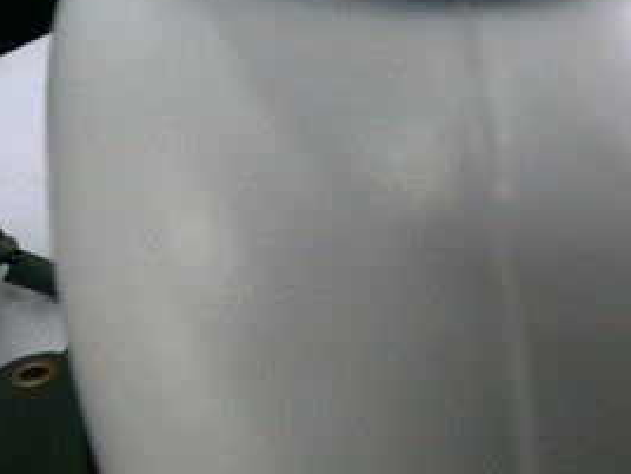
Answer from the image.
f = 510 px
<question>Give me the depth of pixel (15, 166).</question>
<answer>Approximately 344 mm</answer>
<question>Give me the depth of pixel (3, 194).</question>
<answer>Approximately 330 mm</answer>
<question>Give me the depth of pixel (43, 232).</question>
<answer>Approximately 315 mm</answer>
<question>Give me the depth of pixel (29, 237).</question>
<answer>Approximately 312 mm</answer>
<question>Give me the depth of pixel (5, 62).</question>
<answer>Approximately 403 mm</answer>
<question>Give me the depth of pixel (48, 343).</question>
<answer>Approximately 274 mm</answer>
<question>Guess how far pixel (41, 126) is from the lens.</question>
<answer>Approximately 365 mm</answer>
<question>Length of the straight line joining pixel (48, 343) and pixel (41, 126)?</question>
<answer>Approximately 178 mm</answer>
